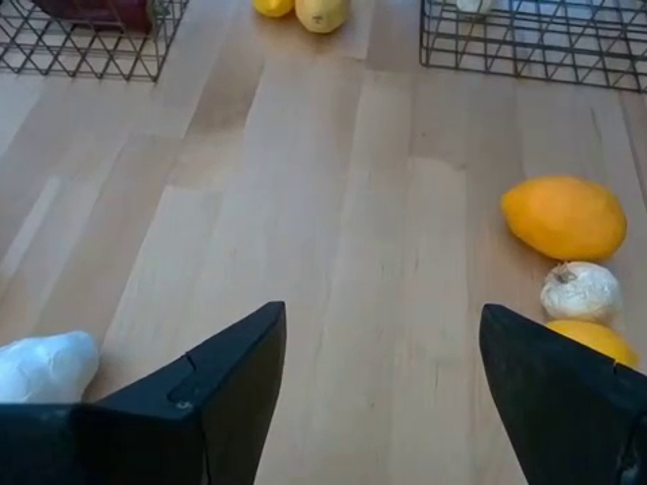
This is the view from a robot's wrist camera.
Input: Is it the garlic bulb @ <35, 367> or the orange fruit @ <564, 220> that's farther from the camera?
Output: Farther: the orange fruit
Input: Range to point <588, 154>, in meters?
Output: Its depth is about 0.357 meters.
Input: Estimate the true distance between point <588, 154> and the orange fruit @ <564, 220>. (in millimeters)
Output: Looks like 120 millimeters.
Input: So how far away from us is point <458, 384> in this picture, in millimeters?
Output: Approximately 267 millimeters.
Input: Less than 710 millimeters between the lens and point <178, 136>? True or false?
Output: True.
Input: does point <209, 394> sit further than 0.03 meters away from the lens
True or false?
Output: True.
